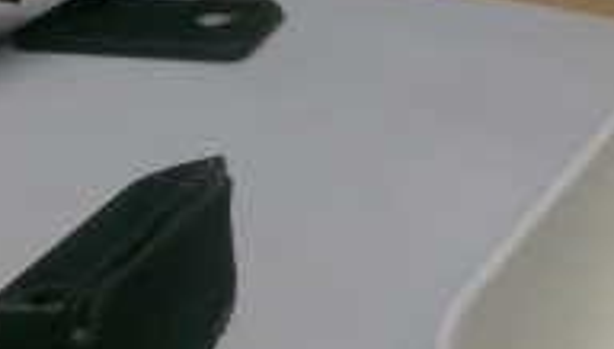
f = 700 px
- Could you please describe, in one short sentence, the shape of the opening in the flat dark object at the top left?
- The opening is roughly oval.
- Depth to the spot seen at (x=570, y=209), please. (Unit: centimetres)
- ~14.9 cm
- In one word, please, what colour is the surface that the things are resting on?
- Grey
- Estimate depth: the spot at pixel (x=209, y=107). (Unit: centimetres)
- ~39.2 cm
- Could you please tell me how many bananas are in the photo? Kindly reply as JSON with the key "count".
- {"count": 0}
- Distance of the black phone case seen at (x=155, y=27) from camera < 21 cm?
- No
